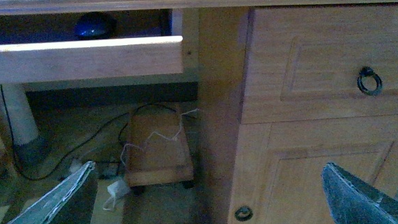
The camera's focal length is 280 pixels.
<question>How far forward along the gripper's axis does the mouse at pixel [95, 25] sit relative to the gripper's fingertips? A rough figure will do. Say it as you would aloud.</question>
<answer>three hundred thirteen millimetres</answer>
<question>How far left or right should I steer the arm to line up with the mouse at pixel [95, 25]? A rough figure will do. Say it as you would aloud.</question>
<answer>left by one hundred thirty-four millimetres</answer>
